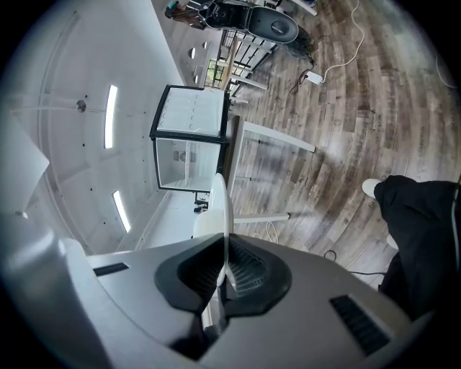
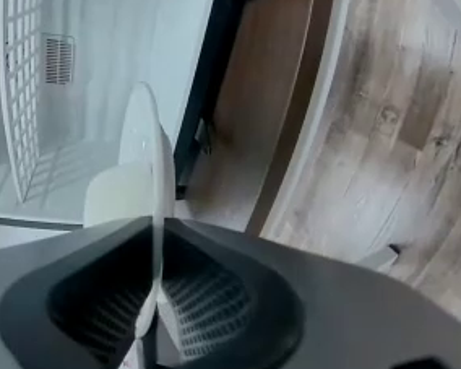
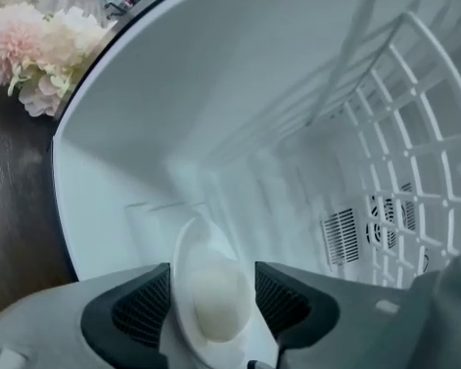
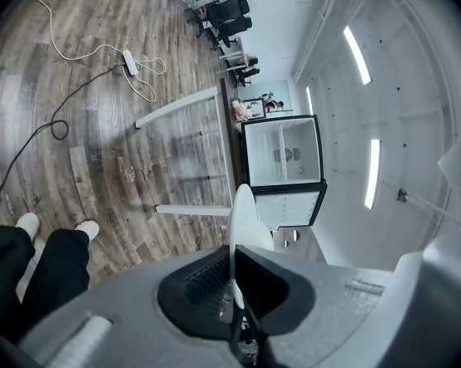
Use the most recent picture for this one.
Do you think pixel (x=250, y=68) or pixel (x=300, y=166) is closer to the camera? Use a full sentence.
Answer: The nearer to the camera, of pixel (x=250, y=68) and pixel (x=300, y=166), is pixel (x=300, y=166).
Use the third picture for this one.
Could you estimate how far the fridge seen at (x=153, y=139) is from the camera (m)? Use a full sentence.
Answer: From where the picture was taken, the fridge seen at (x=153, y=139) is about 0.10m away.
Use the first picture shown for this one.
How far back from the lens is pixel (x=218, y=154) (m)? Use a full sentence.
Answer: The camera is separated from pixel (x=218, y=154) by 0.72m.
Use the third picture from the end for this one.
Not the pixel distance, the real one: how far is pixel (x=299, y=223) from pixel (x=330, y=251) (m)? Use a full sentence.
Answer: The segment joining pixel (x=299, y=223) and pixel (x=330, y=251) has a length of 0.20m.
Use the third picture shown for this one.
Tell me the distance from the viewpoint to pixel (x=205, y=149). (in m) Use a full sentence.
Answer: Pixel (x=205, y=149) appears at a camera distance of 0.15m.
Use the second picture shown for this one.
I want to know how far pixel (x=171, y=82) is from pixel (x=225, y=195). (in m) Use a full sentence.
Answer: Pixel (x=171, y=82) and pixel (x=225, y=195) sit about 0.16m from each other.
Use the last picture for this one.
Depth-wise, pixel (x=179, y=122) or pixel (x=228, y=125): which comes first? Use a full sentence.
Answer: In the depth comparison of pixel (x=179, y=122) and pixel (x=228, y=125), the closer one is pixel (x=228, y=125).
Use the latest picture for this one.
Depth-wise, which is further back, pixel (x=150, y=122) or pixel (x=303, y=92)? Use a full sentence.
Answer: Ranking pixel (x=150, y=122) and pixel (x=303, y=92) by depth, the farther comes out as pixel (x=303, y=92).
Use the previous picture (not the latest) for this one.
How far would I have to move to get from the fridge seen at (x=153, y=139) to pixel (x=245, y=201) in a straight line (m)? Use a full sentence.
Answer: Going straight from the fridge seen at (x=153, y=139) to pixel (x=245, y=201) covers 0.16m.
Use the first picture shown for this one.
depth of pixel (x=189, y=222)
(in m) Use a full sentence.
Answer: The picture puts pixel (x=189, y=222) at a depth of 4.63m.
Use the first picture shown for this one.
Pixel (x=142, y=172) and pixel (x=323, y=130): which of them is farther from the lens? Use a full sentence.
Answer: Ranking pixel (x=142, y=172) and pixel (x=323, y=130) by depth, the farther comes out as pixel (x=142, y=172).
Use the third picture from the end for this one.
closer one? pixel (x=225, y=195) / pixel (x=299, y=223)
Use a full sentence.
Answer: Pixel (x=225, y=195) and pixel (x=299, y=223) differ in depth, and the closer of them is pixel (x=225, y=195).
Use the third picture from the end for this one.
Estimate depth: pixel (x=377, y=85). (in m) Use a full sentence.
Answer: The z-distance from the camera to pixel (x=377, y=85) is 0.83m.
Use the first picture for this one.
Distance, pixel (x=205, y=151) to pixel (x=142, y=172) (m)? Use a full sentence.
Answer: The segment joining pixel (x=205, y=151) and pixel (x=142, y=172) has a length of 5.16m.
